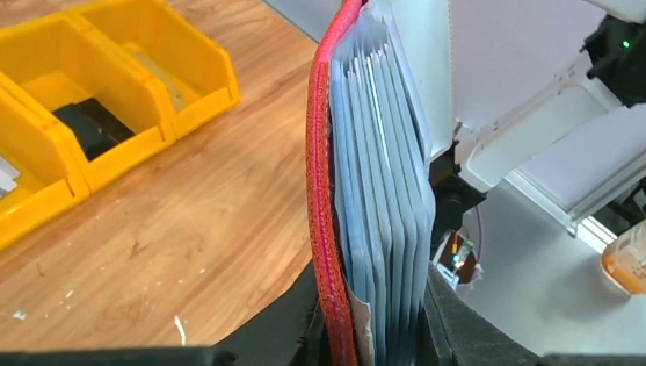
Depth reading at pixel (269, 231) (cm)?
62.6 centimetres
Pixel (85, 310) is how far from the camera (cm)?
49.2 centimetres
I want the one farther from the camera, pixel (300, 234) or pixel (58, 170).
pixel (300, 234)
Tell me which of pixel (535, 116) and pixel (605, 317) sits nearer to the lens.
pixel (535, 116)
